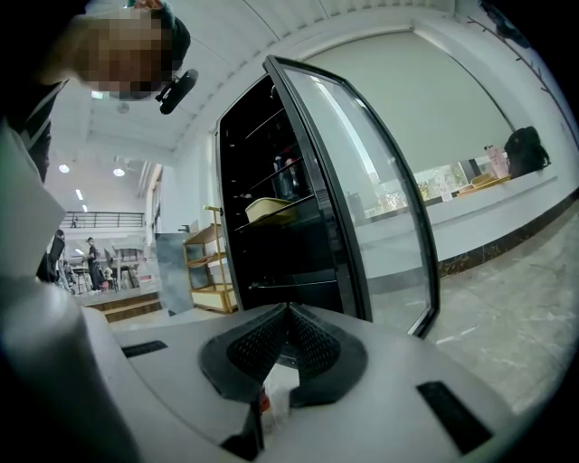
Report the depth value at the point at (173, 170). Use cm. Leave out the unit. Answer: 218
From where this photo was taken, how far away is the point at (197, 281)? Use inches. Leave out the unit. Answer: 49
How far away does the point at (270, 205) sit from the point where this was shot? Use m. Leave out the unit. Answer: 0.38
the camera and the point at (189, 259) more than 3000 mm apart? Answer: no
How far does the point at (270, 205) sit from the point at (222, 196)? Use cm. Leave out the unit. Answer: 20
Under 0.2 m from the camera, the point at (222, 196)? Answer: no
